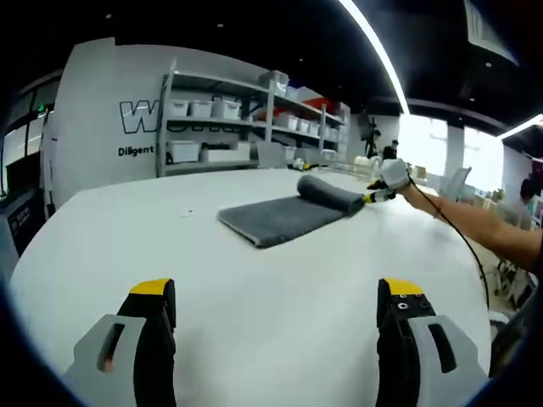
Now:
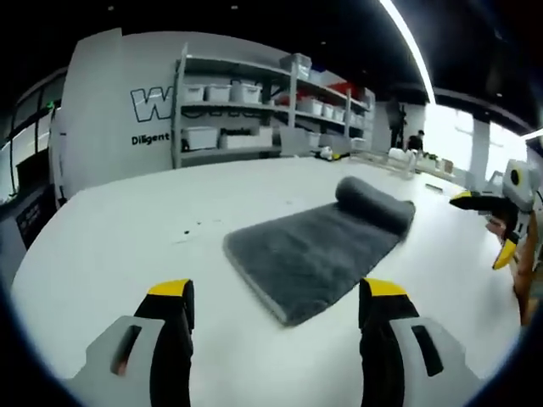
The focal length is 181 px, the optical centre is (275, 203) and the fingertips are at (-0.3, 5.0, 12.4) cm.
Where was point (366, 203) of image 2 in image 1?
[318, 190]
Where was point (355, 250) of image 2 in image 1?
[308, 218]
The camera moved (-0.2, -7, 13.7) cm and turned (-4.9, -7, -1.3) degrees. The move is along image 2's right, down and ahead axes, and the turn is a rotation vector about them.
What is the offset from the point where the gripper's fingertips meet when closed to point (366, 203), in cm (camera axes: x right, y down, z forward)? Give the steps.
Same point in image 1: (318, 190)
Lens distortion: small
With the camera's turn undone = (318, 190) rotated by (4.9, 7, 1.3) degrees = (343, 175)
Parallax in y = 175 - 203 = -28 px
Pixels from centre = 175 - 203 = -28 px
Depth = (focal length * move down - pixels from centre * move ahead) / parallax = (181 * (-7) - (-28) * 13.7) / (-28) = (-1267 - (-383.6)) / (-28) = -883.4 / (-28) = 31.6 cm
Right of the camera: about 17.5 cm
Down from the camera: about 0.0 cm
Offset = (right, down, depth) - fingertips = (17.5, 0.0, 31.6) - (-0.3, 5.0, 12.4) = (17.8, -5.0, 19.2) cm
Is that point where the fingertips would close? no
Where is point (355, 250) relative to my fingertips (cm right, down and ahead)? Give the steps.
Same point in image 1: (308, 218)
Lens distortion: too large to triangulate
Estimated depth: about 22.9 cm
Right of the camera: about 11.3 cm
Down from the camera: about 6.6 cm
Offset = (right, down, depth) - fingertips = (11.3, 6.6, 22.9) - (-0.3, 5.0, 12.4) = (11.6, 1.6, 10.5) cm
Is that point where the fingertips would close? no
